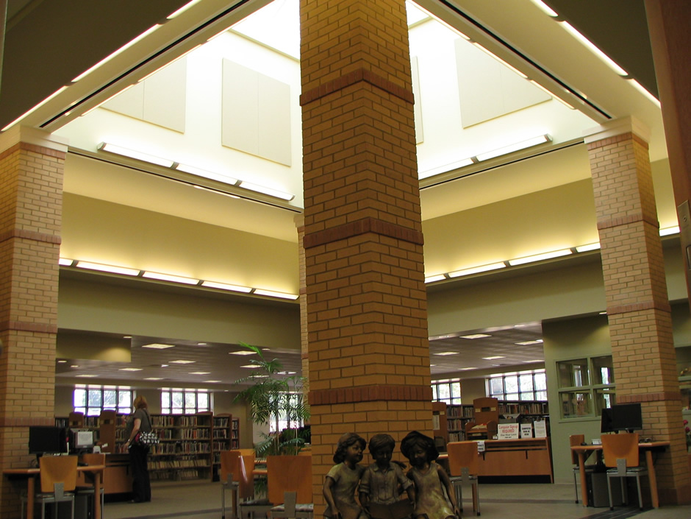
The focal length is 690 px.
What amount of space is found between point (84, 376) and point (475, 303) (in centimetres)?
1483

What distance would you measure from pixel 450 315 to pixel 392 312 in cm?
1005

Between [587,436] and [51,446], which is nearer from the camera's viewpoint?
[51,446]

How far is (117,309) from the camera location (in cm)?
1363

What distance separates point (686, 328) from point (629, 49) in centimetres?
675

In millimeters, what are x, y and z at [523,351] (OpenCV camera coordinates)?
(5345, 2767, 20719)

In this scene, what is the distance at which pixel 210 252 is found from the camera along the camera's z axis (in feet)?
47.9

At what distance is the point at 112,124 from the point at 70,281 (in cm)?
346

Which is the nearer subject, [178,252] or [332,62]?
[332,62]

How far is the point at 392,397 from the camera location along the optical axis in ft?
17.5

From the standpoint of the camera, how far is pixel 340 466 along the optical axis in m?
4.61

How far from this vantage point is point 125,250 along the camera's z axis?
13.2m

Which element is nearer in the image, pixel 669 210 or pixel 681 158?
pixel 681 158

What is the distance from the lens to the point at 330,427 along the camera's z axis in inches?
217

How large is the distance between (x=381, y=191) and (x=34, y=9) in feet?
16.9

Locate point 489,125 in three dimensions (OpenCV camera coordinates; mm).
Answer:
(2522, -2336, 12016)

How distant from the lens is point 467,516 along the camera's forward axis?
898 centimetres

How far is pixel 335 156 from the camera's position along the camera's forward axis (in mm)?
5895

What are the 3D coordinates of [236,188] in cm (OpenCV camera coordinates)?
(-199, -130, 1256)

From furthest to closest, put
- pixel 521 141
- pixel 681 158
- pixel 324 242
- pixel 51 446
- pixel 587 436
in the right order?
pixel 587 436, pixel 521 141, pixel 51 446, pixel 324 242, pixel 681 158

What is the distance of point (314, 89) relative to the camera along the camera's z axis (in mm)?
6160

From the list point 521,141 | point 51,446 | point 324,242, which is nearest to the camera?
point 324,242

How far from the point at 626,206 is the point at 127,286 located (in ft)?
30.7
